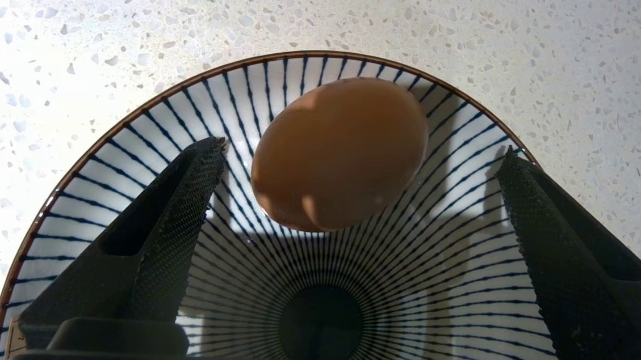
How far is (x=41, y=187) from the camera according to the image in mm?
128

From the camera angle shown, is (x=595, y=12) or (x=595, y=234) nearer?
(x=595, y=234)

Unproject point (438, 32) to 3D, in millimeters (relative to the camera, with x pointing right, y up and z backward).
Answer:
(52, 65, -160)

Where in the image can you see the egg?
(339, 152)

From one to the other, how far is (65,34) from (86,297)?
11.1 cm

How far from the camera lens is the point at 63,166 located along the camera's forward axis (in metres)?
0.13

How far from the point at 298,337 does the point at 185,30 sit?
0.416 feet

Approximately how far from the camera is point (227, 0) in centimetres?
14.4

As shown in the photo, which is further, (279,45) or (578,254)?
(279,45)

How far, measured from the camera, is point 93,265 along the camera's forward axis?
0.07 metres

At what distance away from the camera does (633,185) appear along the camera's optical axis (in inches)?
6.78

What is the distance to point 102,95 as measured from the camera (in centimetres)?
13.4

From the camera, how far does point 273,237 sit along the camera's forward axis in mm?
143

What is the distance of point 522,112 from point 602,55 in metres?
0.06

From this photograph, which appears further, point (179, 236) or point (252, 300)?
point (252, 300)

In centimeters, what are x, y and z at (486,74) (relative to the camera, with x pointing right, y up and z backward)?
(7.4, 4.7, -16.2)

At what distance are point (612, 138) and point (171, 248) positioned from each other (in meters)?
0.20

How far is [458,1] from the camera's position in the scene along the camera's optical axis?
0.534 ft

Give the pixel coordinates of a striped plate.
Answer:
[103, 166]
